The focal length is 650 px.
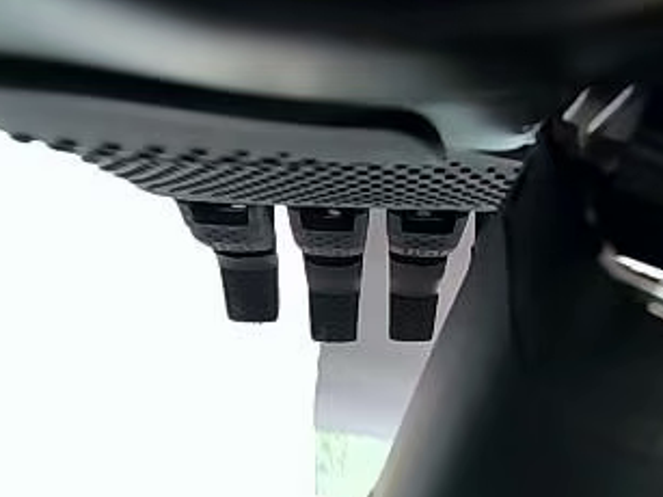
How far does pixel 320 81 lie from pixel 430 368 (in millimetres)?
36

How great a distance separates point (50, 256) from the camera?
1.707 feet

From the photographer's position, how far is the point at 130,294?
53.5 cm

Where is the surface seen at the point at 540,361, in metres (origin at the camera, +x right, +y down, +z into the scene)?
(0.019, 0.010, 0.058)

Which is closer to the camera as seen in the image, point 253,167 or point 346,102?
point 346,102

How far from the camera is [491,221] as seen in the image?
0.072m

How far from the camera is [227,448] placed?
732 millimetres

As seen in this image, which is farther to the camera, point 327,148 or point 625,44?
point 327,148

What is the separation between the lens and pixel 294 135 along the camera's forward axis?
0.068 m

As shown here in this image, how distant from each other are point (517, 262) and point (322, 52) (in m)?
0.026

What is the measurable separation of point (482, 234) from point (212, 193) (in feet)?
0.141

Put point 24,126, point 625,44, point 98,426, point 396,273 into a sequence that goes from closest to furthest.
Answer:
point 625,44, point 24,126, point 396,273, point 98,426

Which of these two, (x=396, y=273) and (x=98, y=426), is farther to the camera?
(x=98, y=426)

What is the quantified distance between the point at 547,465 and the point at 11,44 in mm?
58

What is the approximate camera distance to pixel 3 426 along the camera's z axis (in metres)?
0.409

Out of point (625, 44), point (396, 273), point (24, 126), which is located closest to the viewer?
point (625, 44)

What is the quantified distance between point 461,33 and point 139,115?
0.032 m

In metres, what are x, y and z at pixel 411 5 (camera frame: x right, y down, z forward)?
(0.006, -0.017, 0.049)

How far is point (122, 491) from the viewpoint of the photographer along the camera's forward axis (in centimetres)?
50.8

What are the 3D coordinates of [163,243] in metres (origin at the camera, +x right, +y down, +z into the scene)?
(-0.144, -0.003, 0.588)

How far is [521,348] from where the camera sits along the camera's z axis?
59 millimetres

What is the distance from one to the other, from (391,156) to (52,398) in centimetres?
42.6

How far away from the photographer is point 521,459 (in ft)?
0.195
